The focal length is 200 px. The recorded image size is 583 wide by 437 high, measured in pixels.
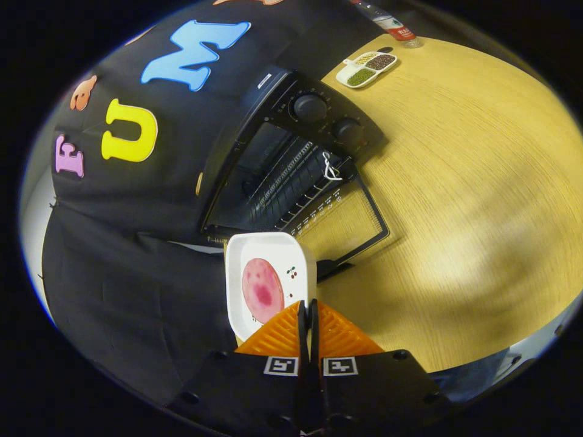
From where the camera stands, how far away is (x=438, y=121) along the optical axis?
188 millimetres

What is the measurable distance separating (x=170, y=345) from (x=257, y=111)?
1.033 meters

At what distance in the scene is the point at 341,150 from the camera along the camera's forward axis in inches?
10.15

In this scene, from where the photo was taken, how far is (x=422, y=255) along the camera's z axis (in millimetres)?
197

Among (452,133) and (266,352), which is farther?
(452,133)

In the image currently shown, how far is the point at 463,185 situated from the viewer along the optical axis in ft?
0.540

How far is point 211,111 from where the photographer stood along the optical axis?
1.840 feet

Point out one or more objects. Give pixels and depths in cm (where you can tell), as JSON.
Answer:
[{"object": "table", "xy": [466, 182], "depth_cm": 16.2}, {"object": "white dish", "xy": [268, 282]}, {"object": "toaster oven", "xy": [283, 164]}]

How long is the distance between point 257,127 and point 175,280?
0.949 metres

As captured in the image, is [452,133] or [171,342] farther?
[171,342]

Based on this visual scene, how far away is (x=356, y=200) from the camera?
291 millimetres

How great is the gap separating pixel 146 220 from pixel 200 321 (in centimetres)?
66.8

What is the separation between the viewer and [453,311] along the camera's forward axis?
0.143m

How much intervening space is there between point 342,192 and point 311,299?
224 millimetres

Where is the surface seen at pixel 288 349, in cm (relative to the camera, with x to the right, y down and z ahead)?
(-0.3, 7.3, 7.7)

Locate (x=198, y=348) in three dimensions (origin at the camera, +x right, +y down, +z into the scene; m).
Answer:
(-0.462, 0.679, 0.655)

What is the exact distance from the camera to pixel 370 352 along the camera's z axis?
6.8cm
